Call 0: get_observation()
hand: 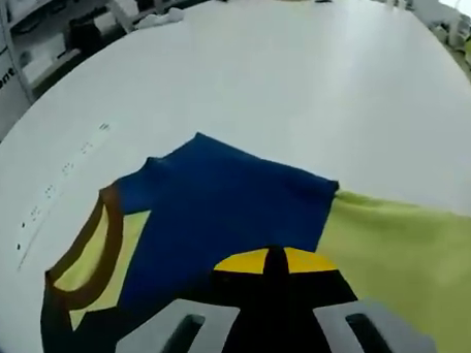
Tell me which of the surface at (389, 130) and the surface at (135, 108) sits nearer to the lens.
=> surface at (389, 130)
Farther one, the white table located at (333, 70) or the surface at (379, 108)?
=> white table located at (333, 70)
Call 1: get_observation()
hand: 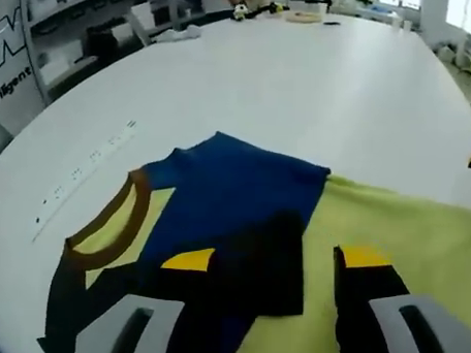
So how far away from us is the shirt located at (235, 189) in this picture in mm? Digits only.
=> 211
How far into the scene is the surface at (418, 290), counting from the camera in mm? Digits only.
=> 112
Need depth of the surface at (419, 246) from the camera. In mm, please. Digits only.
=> 136
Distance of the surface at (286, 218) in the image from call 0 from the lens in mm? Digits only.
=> 158
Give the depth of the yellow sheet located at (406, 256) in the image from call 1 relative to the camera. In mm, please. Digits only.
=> 135
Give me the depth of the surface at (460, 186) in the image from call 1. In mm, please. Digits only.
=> 158
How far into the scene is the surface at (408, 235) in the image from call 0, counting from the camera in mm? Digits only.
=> 128
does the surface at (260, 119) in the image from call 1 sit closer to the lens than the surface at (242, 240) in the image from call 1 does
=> no
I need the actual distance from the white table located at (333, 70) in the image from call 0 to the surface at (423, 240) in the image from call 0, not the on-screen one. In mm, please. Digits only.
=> 277
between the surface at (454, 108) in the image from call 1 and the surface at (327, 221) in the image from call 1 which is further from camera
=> surface at (454, 108) in the image from call 1
